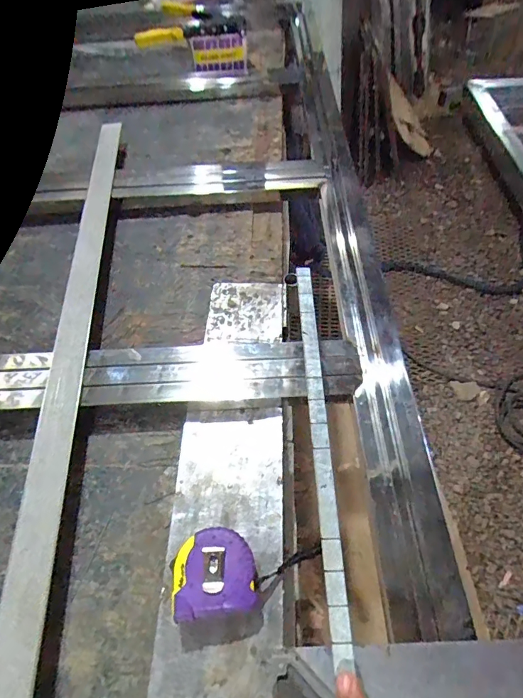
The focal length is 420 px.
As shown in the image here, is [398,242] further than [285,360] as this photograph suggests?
Yes

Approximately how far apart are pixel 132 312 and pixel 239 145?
425 millimetres

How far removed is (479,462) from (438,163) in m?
1.43

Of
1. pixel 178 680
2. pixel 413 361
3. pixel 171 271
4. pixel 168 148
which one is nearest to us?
pixel 178 680

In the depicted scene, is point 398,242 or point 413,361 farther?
point 398,242

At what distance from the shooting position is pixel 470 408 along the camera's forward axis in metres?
1.35

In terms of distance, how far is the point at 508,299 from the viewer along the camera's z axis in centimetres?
158.8

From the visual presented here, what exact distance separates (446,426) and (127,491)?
1.14m

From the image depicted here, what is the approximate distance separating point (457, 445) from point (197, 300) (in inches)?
41.14

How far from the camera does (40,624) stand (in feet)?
1.16

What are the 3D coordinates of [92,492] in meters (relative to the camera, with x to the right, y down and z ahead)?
(-0.180, 0.153, 0.450)

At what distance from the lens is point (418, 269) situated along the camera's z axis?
1.70m

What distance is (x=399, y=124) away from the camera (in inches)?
71.35

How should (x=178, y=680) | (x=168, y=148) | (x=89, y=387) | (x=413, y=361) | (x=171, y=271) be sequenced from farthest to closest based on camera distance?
(x=413, y=361)
(x=168, y=148)
(x=171, y=271)
(x=89, y=387)
(x=178, y=680)

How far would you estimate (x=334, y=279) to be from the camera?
57.2cm

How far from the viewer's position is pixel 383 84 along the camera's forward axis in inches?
63.84

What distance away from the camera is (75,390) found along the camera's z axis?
0.48 meters

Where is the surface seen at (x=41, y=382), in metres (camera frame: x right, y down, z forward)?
(-0.257, 0.039, 0.495)

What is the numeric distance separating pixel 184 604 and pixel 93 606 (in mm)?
98

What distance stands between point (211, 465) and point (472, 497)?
103.0 cm

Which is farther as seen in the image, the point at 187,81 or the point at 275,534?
the point at 187,81

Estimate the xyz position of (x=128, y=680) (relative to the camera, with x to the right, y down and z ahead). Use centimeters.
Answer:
(-11.2, 27.9, 35.6)

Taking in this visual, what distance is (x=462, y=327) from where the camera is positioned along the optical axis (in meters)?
1.53
